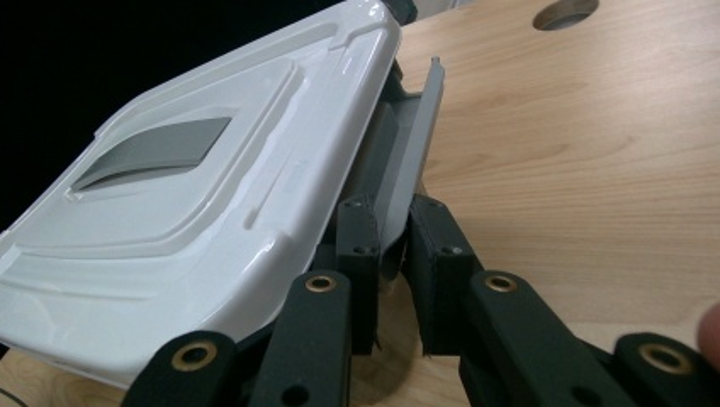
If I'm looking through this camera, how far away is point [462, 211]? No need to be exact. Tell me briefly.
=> Looks like 232mm.
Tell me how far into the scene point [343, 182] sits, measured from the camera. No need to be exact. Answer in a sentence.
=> That's 110mm.
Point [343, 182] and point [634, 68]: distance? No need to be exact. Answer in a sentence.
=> My estimate is 238mm.
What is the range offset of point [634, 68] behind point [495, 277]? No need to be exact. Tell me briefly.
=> Estimated 165mm.
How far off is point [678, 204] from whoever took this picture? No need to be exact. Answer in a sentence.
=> It's roughly 173mm from the lens.
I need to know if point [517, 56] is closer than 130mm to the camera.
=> no
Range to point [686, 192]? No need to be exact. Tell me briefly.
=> 175mm, roughly.
